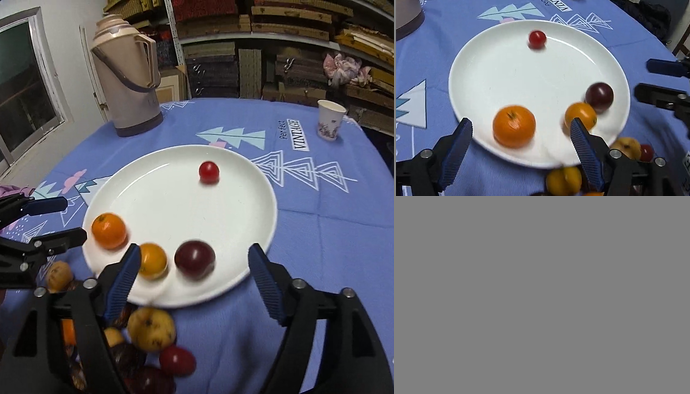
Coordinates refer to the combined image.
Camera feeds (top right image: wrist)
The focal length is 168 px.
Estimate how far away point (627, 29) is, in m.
0.39
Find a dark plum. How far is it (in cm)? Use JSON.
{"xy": [599, 96], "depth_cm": 19.3}
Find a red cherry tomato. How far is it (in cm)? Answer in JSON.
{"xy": [537, 39], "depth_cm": 28.2}
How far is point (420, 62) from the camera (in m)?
0.28
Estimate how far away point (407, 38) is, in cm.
33.2
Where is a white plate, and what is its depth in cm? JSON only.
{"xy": [509, 65], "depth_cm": 26.6}
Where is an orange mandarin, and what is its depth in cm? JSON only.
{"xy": [514, 130], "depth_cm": 15.7}
